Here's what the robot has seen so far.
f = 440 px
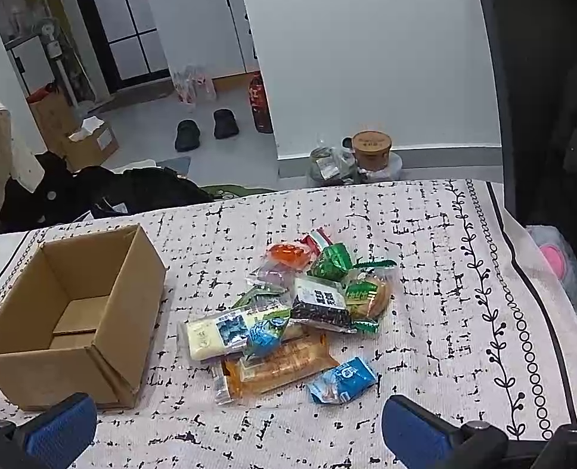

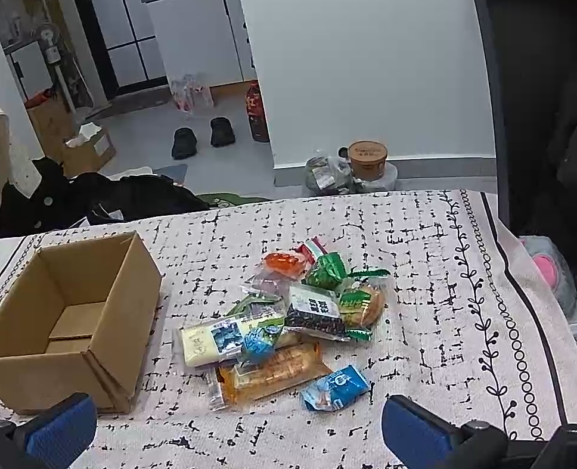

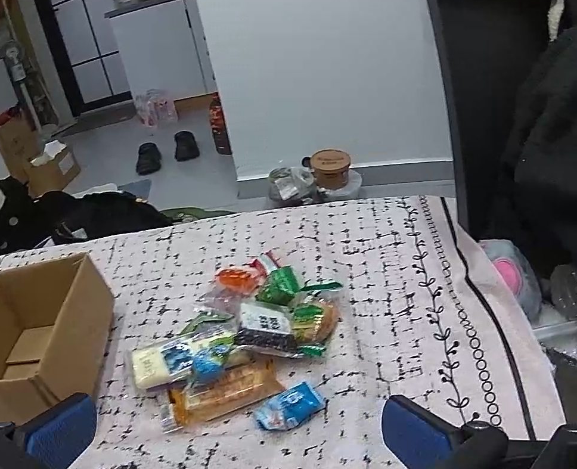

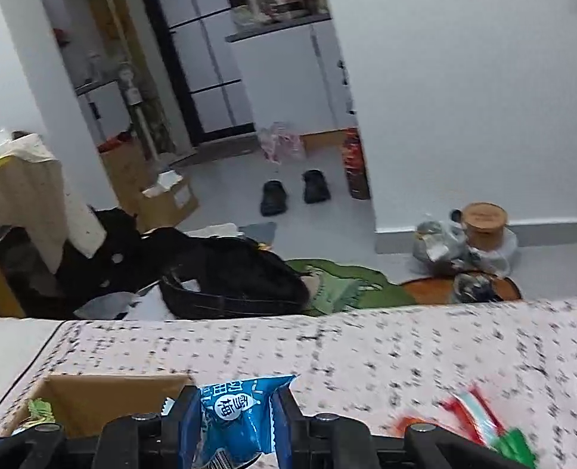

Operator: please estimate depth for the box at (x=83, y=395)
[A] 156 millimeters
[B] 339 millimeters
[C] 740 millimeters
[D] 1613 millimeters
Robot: B
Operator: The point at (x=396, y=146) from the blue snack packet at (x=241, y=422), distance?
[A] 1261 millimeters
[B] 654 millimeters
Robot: A
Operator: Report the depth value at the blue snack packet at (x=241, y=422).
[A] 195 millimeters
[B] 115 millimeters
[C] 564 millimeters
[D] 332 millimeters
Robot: B
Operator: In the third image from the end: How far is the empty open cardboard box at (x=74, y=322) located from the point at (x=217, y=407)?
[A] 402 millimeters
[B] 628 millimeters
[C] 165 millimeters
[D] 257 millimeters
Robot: D
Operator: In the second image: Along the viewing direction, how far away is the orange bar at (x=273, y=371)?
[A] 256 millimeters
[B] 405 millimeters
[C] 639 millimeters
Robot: B
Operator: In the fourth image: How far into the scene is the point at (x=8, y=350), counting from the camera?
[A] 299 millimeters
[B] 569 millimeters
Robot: B
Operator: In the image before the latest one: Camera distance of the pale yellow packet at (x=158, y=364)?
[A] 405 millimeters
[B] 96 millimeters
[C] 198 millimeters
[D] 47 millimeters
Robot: A
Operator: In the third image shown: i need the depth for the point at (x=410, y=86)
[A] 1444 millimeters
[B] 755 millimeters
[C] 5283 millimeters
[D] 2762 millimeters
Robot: A
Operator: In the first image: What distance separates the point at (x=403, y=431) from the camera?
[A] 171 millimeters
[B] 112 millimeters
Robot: B
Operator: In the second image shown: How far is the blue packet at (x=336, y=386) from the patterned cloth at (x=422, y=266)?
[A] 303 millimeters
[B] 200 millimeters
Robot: B
